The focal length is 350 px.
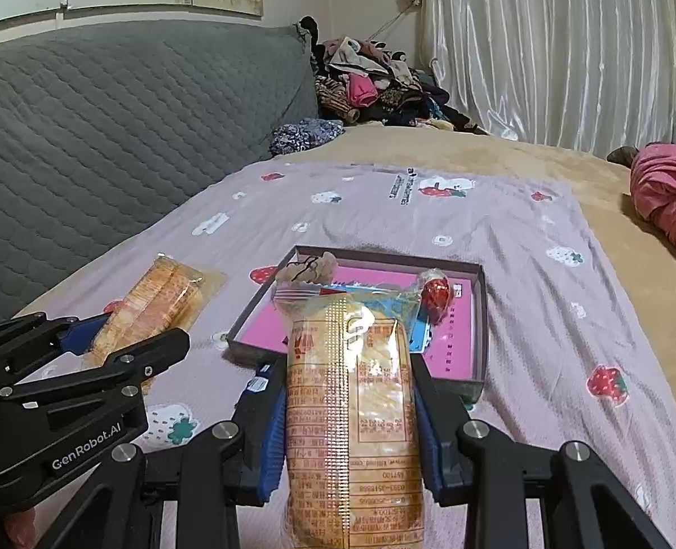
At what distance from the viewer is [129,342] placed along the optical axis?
0.521 feet

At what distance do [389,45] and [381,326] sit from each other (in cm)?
275.7

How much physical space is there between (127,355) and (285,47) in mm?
1701

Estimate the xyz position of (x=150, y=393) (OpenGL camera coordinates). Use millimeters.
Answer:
(-224, -140, -351)

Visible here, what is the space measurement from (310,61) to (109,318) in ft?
6.103

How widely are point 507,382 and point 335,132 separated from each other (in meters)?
1.358

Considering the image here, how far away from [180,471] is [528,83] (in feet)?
8.882

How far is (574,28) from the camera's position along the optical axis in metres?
1.585

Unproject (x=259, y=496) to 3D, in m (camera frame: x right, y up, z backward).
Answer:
(-0.018, -0.048, -0.063)

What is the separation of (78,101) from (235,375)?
0.731 meters

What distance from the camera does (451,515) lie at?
0.222 m

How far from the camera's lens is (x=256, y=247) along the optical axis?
0.624 metres

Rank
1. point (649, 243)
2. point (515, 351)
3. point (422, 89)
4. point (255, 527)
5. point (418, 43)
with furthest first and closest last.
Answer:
point (418, 43) > point (422, 89) > point (649, 243) > point (515, 351) > point (255, 527)

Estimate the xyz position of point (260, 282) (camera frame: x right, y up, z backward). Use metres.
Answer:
(-0.122, -0.013, -0.539)

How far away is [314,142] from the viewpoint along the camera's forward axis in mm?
1314

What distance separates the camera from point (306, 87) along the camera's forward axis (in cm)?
157.3

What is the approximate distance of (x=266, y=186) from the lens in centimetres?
87.0

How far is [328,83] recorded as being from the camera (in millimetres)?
1723

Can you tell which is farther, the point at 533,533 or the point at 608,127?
the point at 608,127

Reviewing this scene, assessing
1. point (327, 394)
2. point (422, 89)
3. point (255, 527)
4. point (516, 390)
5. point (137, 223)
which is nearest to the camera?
point (327, 394)

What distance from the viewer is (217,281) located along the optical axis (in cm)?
21.1

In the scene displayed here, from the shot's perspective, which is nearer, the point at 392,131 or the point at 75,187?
the point at 75,187

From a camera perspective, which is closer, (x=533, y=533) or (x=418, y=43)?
(x=533, y=533)
